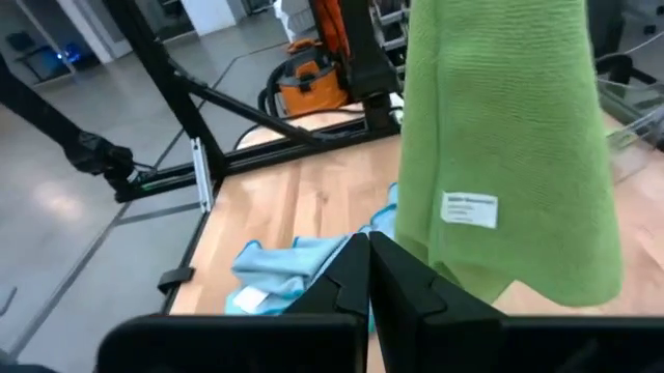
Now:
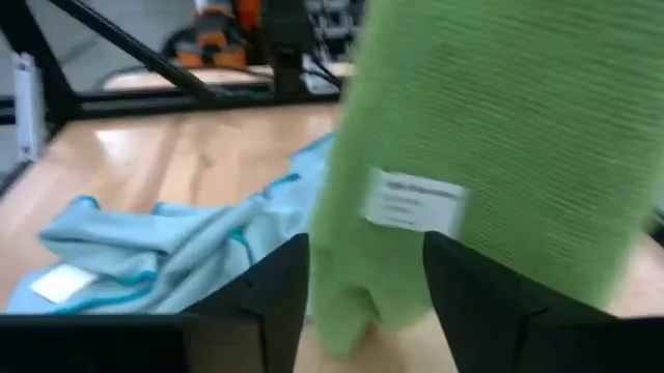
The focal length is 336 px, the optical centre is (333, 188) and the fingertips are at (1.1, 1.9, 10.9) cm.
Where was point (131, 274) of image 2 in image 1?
[288, 291]
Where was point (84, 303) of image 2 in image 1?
[264, 311]
